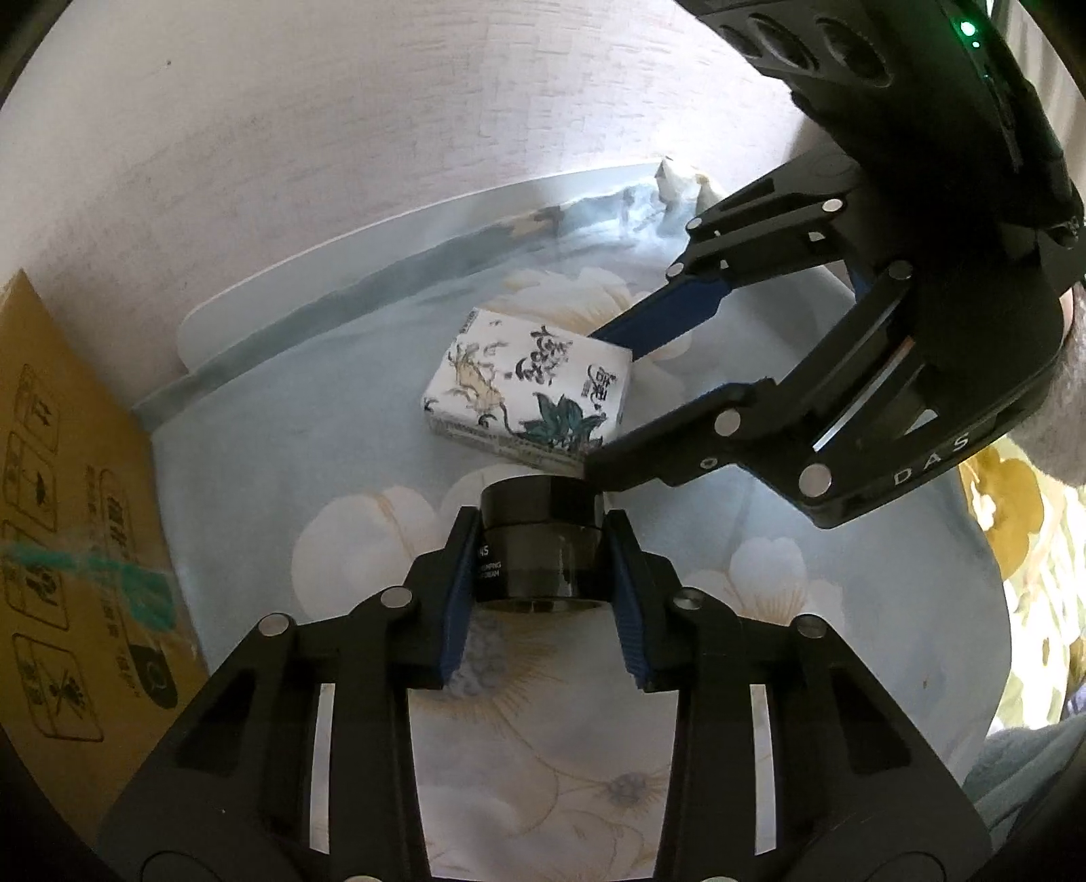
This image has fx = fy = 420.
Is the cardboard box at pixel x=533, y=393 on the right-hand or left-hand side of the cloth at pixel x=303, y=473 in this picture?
right
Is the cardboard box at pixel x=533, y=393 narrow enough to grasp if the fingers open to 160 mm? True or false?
true
